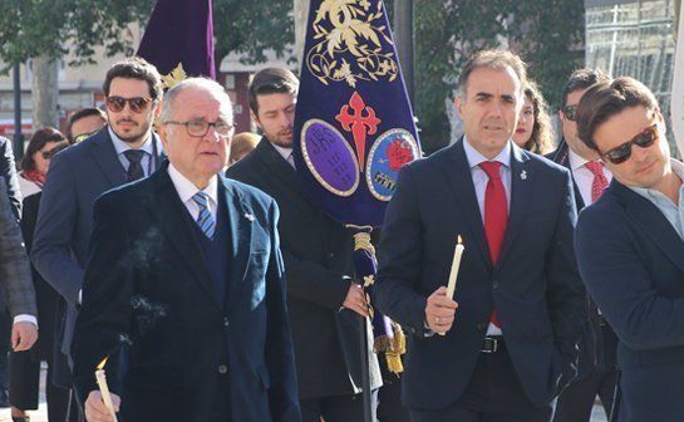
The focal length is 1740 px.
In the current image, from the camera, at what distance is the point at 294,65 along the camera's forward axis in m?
41.4

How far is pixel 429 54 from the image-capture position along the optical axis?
81.3 ft

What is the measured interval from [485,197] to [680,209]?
74 centimetres

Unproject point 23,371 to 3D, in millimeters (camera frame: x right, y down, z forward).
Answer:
(-2053, 1030, 11094)

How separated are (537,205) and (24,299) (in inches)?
98.9

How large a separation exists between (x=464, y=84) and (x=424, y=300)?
30.8 inches

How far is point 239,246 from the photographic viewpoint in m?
5.25

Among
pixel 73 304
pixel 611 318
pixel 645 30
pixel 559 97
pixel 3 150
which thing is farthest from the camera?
pixel 559 97

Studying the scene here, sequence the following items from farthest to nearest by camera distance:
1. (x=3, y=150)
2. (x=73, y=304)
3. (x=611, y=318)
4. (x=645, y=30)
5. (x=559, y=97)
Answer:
(x=559, y=97), (x=645, y=30), (x=3, y=150), (x=73, y=304), (x=611, y=318)

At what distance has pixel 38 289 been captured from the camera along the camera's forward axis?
10.5m

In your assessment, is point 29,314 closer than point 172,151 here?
No

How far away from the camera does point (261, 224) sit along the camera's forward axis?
5386 millimetres

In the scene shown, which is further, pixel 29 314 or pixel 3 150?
pixel 3 150

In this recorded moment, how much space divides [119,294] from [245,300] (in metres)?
0.38

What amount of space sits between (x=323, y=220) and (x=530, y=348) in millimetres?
1717

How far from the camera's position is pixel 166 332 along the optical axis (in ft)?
16.7

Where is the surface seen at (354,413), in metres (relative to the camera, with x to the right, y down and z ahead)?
(0.05, 0.83, 7.11)

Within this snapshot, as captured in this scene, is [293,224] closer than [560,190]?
No

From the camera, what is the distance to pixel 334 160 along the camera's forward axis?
709cm

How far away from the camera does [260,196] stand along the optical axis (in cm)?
547

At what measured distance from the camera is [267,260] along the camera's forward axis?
17.5ft

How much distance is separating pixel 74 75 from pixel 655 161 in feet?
187

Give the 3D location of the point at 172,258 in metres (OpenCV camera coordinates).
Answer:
(-0.50, 0.14, 5.12)
